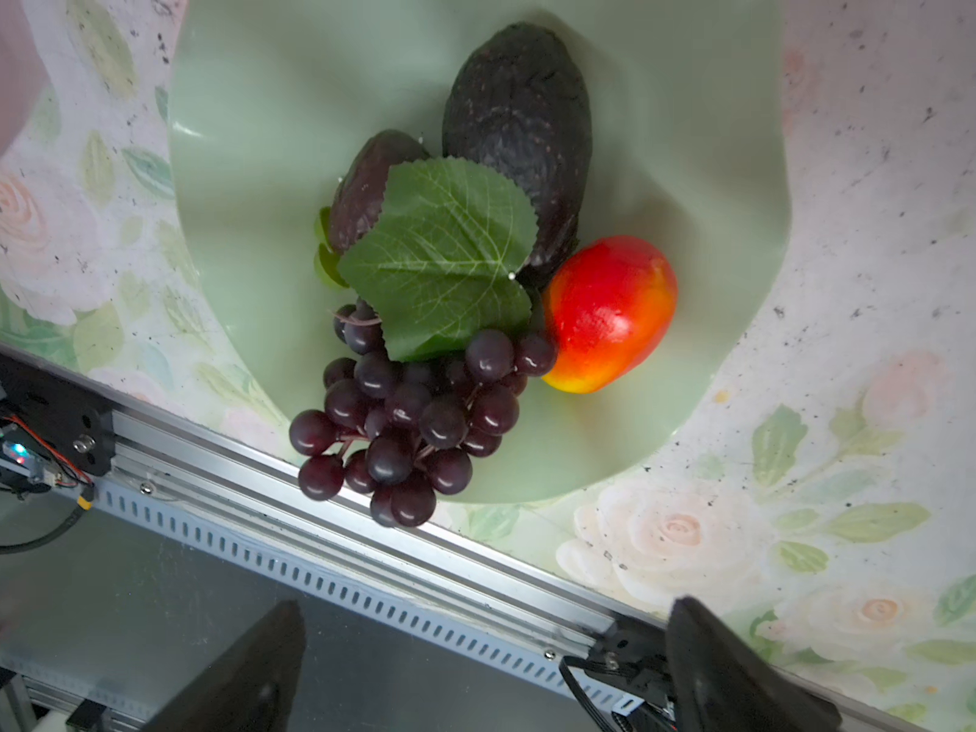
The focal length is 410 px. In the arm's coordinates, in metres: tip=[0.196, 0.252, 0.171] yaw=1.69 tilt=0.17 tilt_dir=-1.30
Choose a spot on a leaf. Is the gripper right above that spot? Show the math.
Leaf: pixel (444, 254)
Going straight down, the gripper lands at: (512, 437)
Offset right in the image ≈ -0.030 m
Offset up in the image ≈ 0.057 m
Image right, in the arm's axes = (cos(yaw), sin(yaw)) = (cos(1.69), sin(1.69)) = (-0.119, 0.993)
Image up, in the arm's axes = (-sin(yaw), cos(yaw)) = (-0.993, -0.119)
Move = offset right × image right + offset up × image up = -0.030 × (-0.119, 0.993) + 0.057 × (-0.993, -0.119) = (-0.053, -0.037) m
New position = tip + move = (0.196, 0.252) + (-0.053, -0.037) = (0.143, 0.215) m
Length of the move = √((-0.053)² + (-0.037)²) = 0.065 m
Lined up (within 0.02 m)? 0.065 ≥ 0.02, so no
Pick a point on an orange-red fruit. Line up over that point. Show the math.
Orange-red fruit: pixel (609, 310)
Going straight down, the gripper lands at: (512, 437)
Offset right in the image ≈ 0.031 m
Offset up in the image ≈ 0.043 m
Image right, in the arm's axes = (cos(yaw), sin(yaw)) = (cos(1.69), sin(1.69)) = (-0.119, 0.993)
Image up, in the arm's axes = (-sin(yaw), cos(yaw)) = (-0.993, -0.119)
Move = offset right × image right + offset up × image up = 0.031 × (-0.119, 0.993) + 0.043 × (-0.993, -0.119) = (-0.046, 0.026) m
New position = tip + move = (0.196, 0.252) + (-0.046, 0.026) = (0.150, 0.278) m
Length of the move = √((-0.046)² + 0.026²) = 0.053 m
Lined up before the move (within 0.02 m)? 0.053 ≥ 0.02, so no
